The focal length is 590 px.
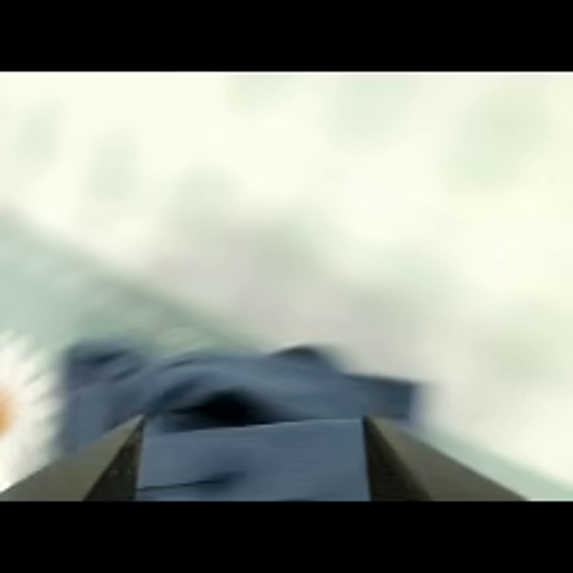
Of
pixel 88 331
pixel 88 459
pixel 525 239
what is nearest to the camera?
pixel 88 459

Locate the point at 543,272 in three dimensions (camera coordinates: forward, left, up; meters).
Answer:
(0.301, -0.151, 0.024)

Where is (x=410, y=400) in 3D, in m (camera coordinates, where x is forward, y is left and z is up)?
(0.333, -0.092, -0.047)

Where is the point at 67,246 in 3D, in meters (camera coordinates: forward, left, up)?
(0.435, 0.134, 0.053)

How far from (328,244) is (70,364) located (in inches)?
8.33

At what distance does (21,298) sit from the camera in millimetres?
455

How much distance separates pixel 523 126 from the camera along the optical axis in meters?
0.30

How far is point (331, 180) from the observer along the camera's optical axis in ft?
1.13

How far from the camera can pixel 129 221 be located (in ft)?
1.34

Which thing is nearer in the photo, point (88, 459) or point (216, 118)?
point (88, 459)

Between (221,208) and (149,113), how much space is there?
0.285 ft

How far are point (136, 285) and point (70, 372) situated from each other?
84 mm

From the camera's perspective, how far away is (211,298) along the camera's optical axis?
38.5cm

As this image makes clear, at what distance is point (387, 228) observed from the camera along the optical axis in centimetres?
33.3

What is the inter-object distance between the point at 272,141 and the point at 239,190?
36mm

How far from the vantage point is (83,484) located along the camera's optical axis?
5.56 inches

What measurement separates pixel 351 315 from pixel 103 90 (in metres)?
0.24

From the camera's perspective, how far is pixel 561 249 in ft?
0.97

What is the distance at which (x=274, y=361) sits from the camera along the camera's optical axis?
36.2 cm

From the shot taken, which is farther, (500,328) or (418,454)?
(500,328)

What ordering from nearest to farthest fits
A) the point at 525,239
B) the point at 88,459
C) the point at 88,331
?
the point at 88,459
the point at 525,239
the point at 88,331

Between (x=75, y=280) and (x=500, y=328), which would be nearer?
(x=500, y=328)

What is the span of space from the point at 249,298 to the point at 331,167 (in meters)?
0.09
